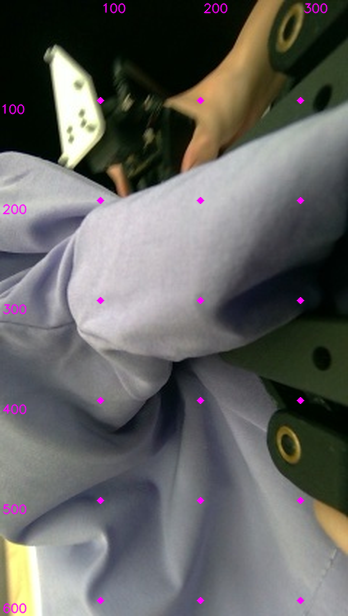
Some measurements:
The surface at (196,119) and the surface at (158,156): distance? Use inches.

roughly 1.6 in

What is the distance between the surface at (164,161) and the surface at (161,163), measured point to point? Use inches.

roughly 0.1 in

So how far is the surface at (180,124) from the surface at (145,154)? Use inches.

roughly 1.3 in

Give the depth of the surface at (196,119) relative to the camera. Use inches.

roughly 9.2 in

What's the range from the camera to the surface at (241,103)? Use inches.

roughly 9.4 in

